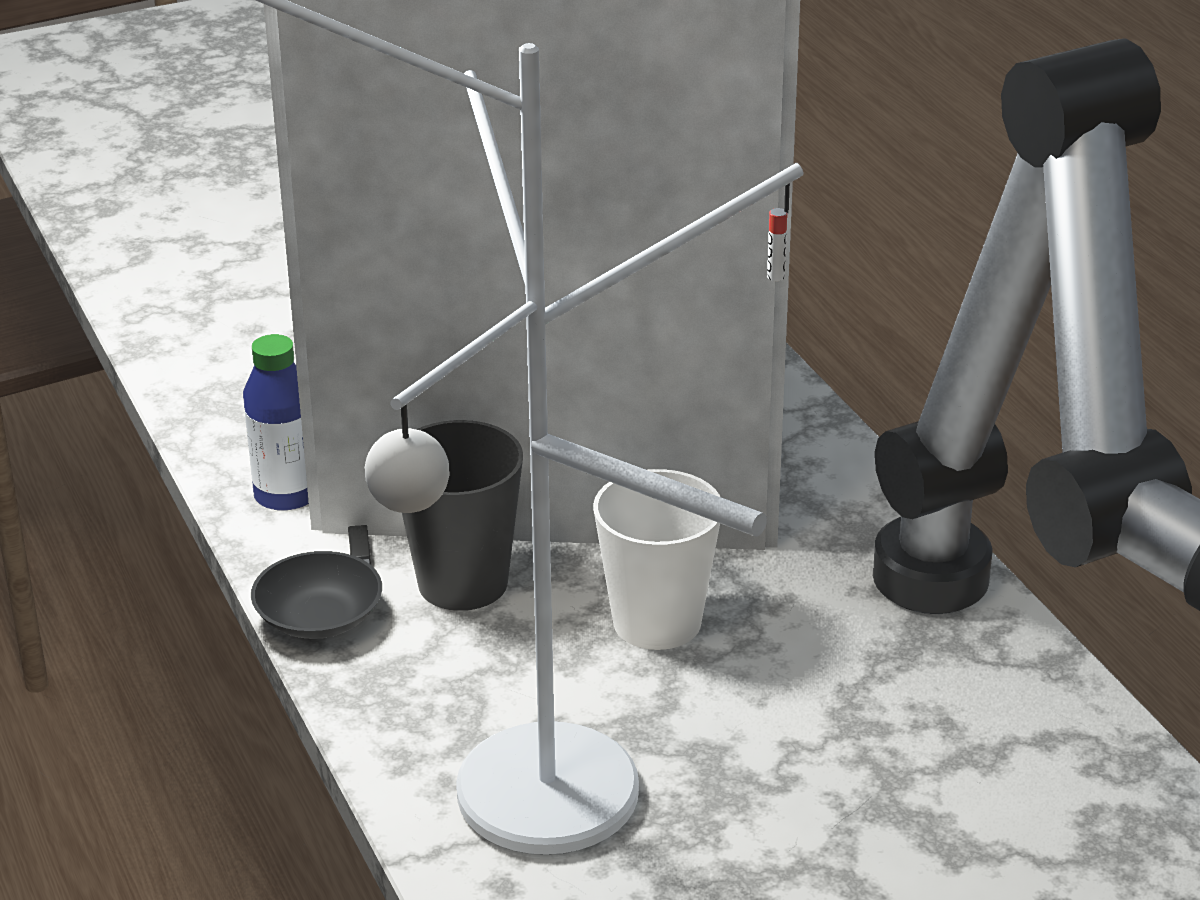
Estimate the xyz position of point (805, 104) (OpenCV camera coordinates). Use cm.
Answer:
(36.6, -61.6, 436.2)

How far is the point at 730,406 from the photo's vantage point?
171.0cm

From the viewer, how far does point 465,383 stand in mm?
1716

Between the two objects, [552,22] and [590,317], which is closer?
[552,22]

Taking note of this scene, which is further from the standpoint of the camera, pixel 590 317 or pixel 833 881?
pixel 590 317

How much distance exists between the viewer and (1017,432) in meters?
3.489

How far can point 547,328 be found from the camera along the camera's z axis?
5.530 feet

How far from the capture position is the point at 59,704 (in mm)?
3007

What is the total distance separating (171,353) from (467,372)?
39.5cm

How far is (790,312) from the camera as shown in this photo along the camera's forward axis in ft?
12.361

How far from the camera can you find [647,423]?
1.724 m

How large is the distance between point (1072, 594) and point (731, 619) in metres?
1.556

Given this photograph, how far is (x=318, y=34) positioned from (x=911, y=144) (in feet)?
9.071

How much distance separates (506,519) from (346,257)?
210 millimetres

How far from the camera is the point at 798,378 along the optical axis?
1.969 meters

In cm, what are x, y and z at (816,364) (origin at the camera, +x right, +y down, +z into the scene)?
(32.2, -12.7, 364.3)
